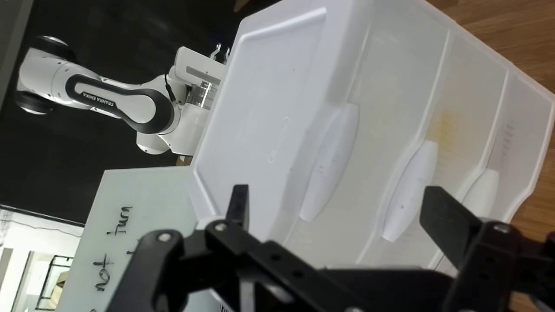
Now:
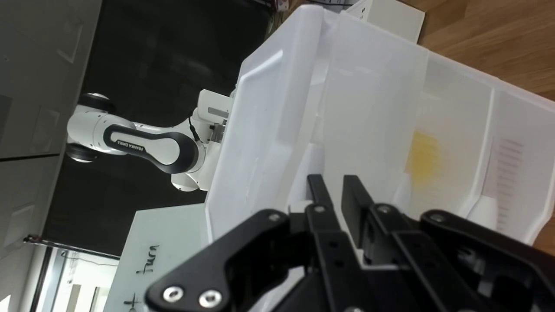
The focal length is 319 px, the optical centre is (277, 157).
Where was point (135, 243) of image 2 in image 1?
[104, 203]
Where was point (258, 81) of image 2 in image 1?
[271, 40]
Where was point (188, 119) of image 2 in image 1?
[163, 77]
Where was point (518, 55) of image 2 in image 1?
[508, 45]
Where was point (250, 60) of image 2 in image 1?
[259, 17]
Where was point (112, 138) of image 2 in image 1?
[77, 90]
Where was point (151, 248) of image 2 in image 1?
[123, 209]
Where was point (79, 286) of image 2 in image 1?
[10, 250]
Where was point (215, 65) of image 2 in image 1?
[181, 23]
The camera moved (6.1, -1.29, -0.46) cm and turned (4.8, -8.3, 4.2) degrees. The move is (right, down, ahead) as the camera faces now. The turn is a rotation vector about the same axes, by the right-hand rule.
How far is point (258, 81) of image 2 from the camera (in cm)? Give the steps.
Same point in image 1: (271, 40)
Lens distortion: small
With the camera's turn undone = (271, 40) rotated by (-4.8, 8.3, -4.2) degrees = (310, 68)
Disparity in x = 310 - 258 = 52 px
Pixels from centre = 310 - 277 = 33 px
Depth = (focal length * move right - pixels from centre * move ahead) / disparity = (319 * 6.1 - 33 * (-0.46)) / 52 = (1945.9 - (-15.18)) / 52 = 1961.08 / 52 = 37.7 cm
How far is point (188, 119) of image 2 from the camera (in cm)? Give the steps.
Same point in image 1: (163, 77)
Lens distortion: small
With the camera's turn undone = (163, 77) rotated by (-4.8, 8.3, -4.2) degrees = (210, 114)
Disparity in x = 210 - 188 = 22 px
Pixels from centre = 210 - 277 = -67 px
Depth = (focal length * move right - pixels from centre * move ahead) / disparity = (319 * 6.1 - (-67) * (-0.46)) / 22 = (1945.9 - 30.82) / 22 = 1915.08 / 22 = 87.0 cm
